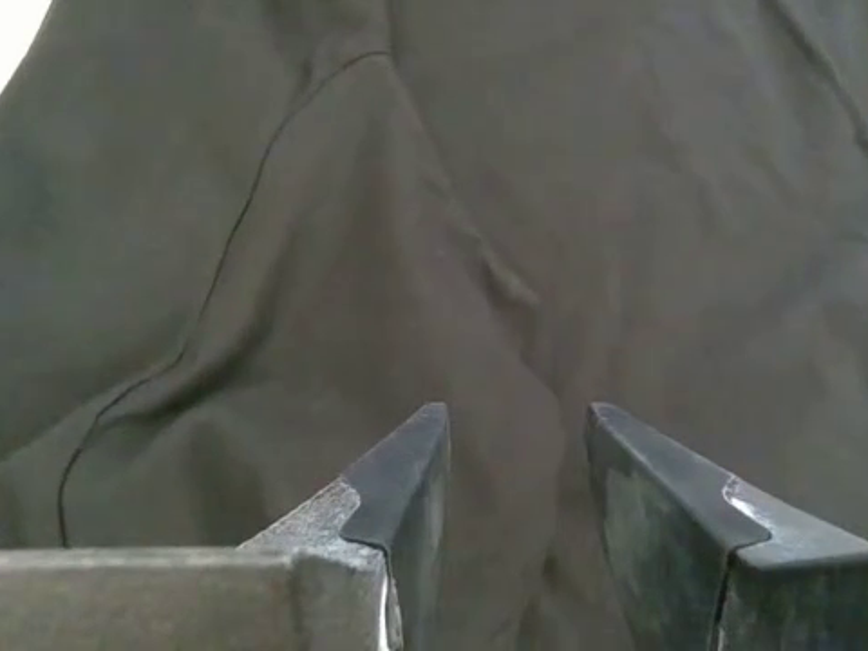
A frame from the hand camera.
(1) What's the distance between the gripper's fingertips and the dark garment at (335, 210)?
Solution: 17.1 cm
